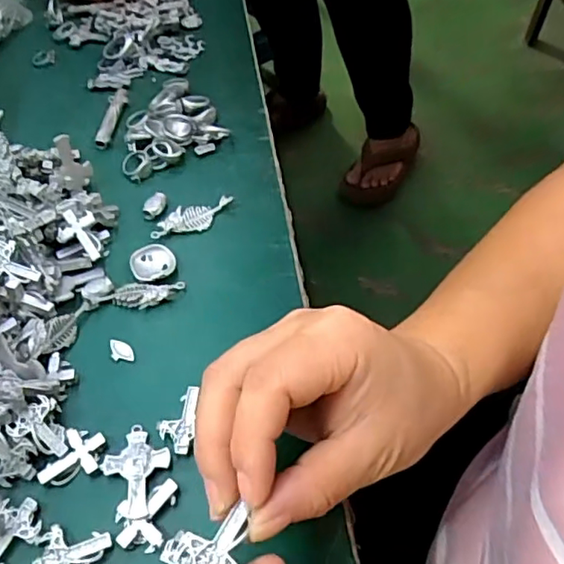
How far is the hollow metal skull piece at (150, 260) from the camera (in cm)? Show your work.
Edges: (129, 263), (177, 263)
Real size ≈ 2.9 cm
Size in pixels = 177 - 129 = 48 px
Focal length ≈ 570 px
Distance from the camera = focal length * real size / size in pixels = 570 * 2.9 / 48 = 34.4 cm
